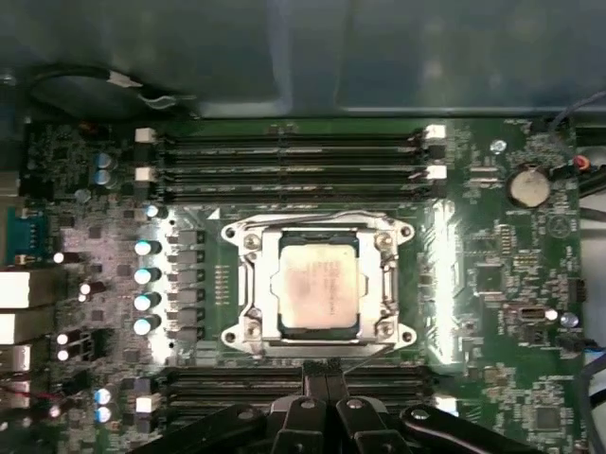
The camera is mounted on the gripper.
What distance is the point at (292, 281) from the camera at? Roughly 19.4 cm.
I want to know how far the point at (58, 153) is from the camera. Roughly 20.6 cm.
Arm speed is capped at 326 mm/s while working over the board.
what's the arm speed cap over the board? The arm speed cap is 326 mm/s.
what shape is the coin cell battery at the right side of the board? It's round, like a flat disc.
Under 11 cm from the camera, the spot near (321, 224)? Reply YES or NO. NO.
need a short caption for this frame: A robot gripper over a computer board with an exposed processor in its socket.
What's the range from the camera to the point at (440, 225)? Roughly 20.2 cm.
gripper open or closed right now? The gripper looks closed, with its fingers together at the bottom of the view.
